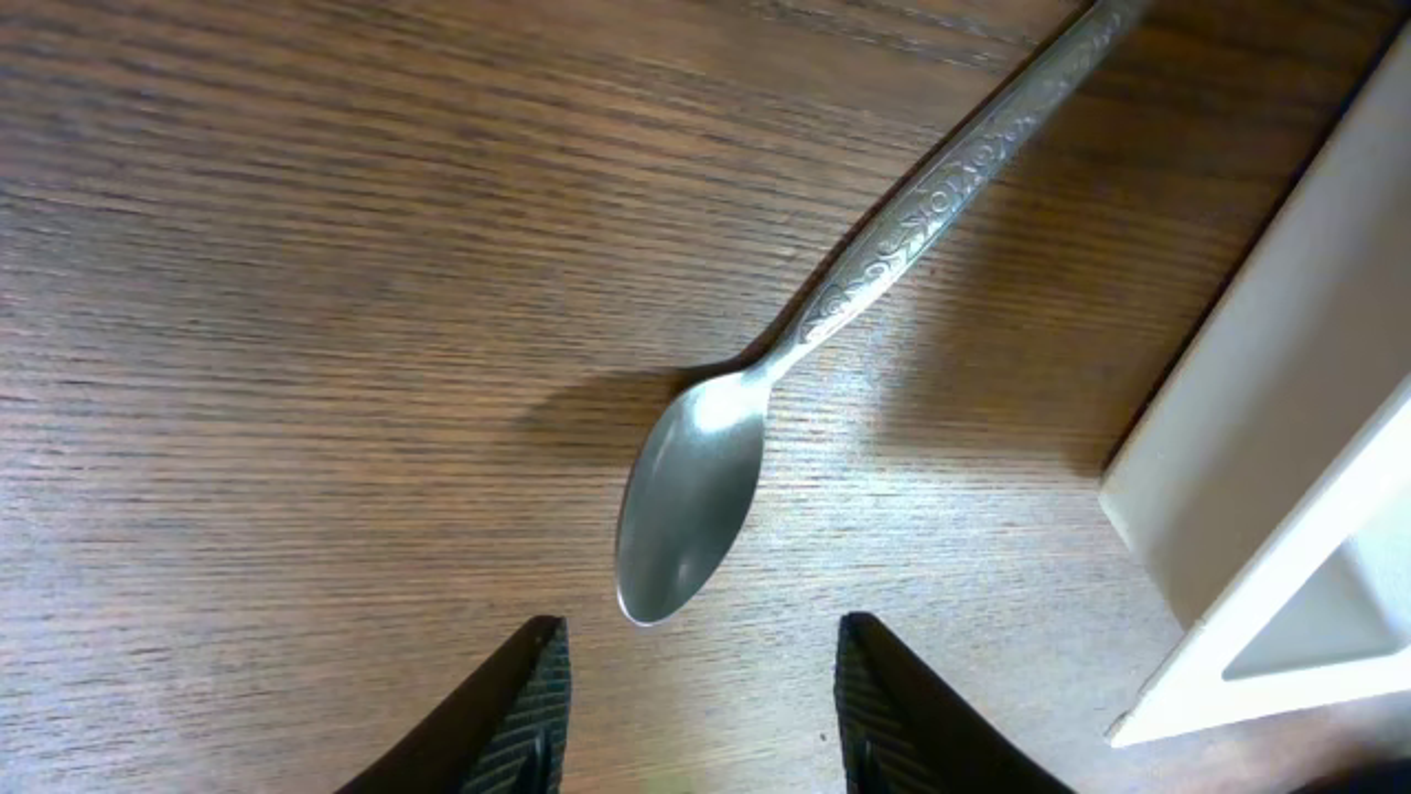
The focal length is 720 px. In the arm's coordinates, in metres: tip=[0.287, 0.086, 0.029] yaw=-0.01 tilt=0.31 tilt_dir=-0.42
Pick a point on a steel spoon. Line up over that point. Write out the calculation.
Steel spoon: at (693, 481)
Spot straight below the gripper: (642, 474)
Gap right in the picture ≈ 0.009 m
Gap up in the picture ≈ -0.003 m
Picture right, in the arm's axes = (cos(yaw), sin(yaw)) = (cos(-0.01), sin(-0.01)) = (1.000, -0.010)
Picture up, in the arm's axes = (-sin(yaw), cos(yaw)) = (0.010, 1.000)
Move = gap right × picture right + gap up × picture up = 0.009 × (1.000, -0.010) + (-0.003) × (0.010, 1.000) = (0.009, -0.003) m
Target = tip + move = (0.287, 0.086) + (0.009, -0.003) = (0.296, 0.083) m
Distance to move = √(0.009² + (-0.003)²) = 0.009 m
Already lined up (within 0.02 m)? 0.009 < 0.02, so yes
